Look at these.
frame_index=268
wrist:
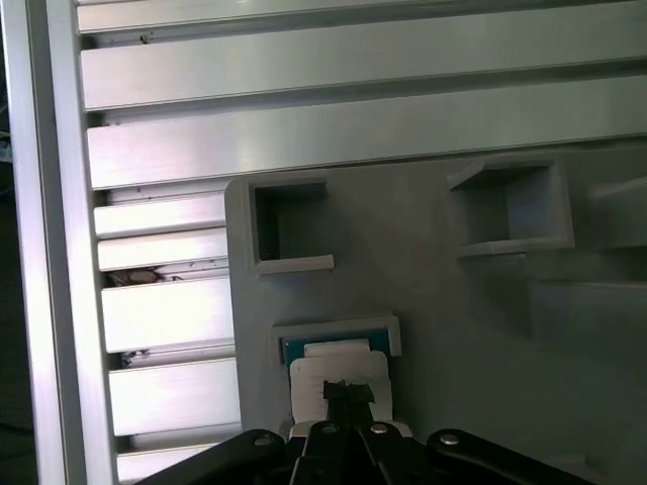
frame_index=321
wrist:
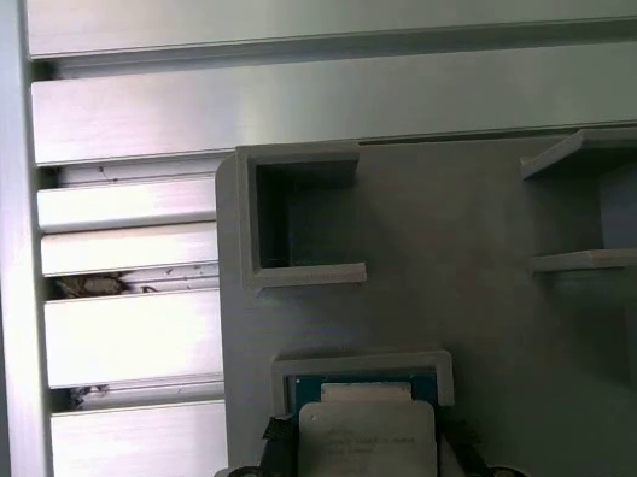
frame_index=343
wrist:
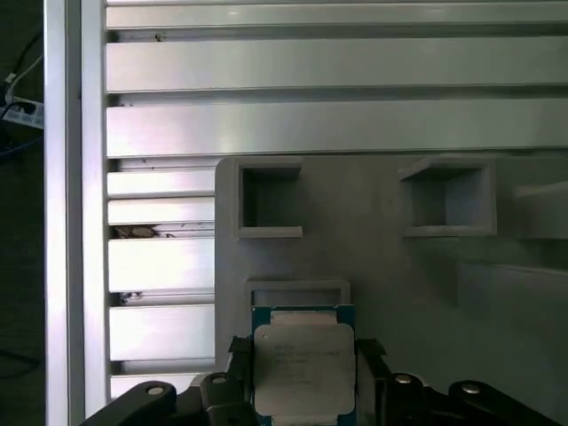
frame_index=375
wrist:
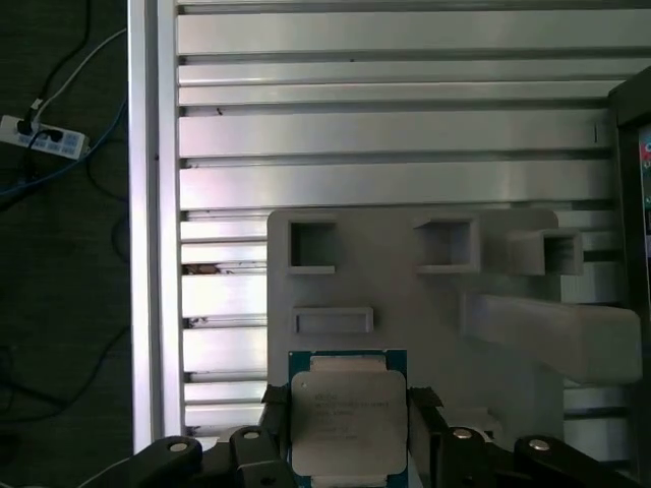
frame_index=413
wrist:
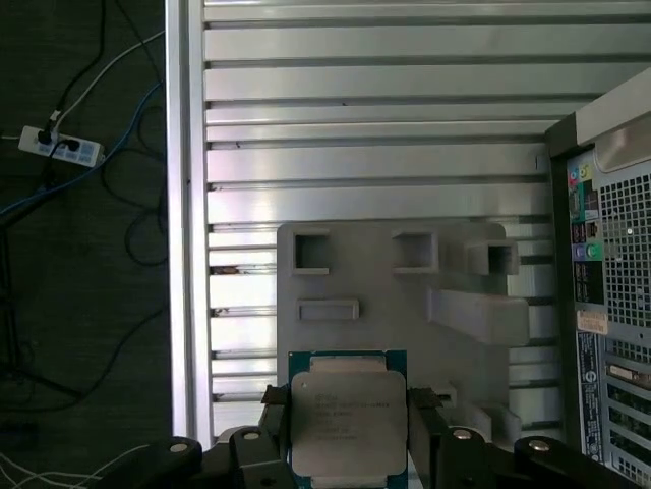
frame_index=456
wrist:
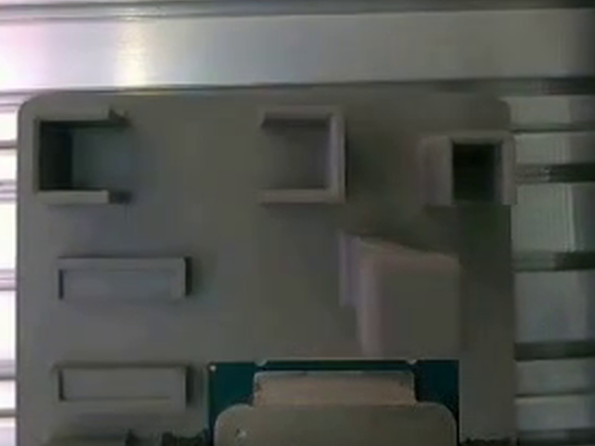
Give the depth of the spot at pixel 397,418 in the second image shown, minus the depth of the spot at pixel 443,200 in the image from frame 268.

-5.3 centimetres

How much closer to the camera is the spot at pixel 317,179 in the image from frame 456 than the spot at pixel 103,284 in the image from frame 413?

81.4 centimetres

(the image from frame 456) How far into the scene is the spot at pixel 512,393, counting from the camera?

38.8 centimetres

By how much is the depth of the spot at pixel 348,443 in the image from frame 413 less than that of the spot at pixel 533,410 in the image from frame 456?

25.2 centimetres

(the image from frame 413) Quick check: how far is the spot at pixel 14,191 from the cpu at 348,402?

142.2 centimetres

